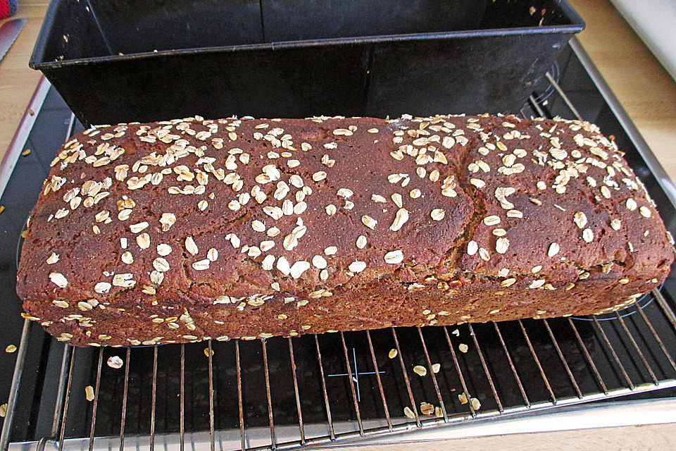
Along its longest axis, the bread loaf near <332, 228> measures 0.30 m.
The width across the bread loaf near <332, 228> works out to 0.10 m.
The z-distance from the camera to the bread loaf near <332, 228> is 0.29 m.
